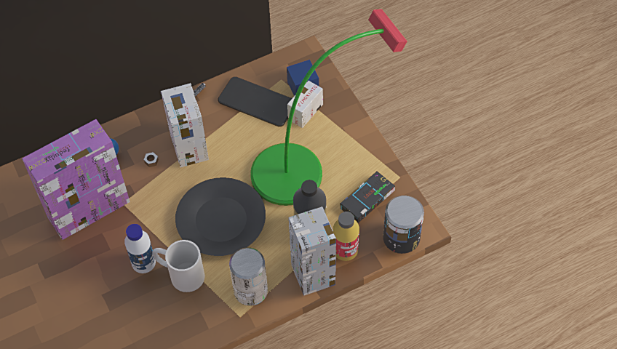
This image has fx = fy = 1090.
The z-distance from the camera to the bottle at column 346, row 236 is 2.08 meters.
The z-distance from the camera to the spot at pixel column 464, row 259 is 3.14 meters.
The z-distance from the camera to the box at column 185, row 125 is 2.16 meters.
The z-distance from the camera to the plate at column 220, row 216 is 2.21 meters.
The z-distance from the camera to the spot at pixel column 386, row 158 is 2.28 meters.
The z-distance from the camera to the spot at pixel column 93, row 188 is 2.12 meters.
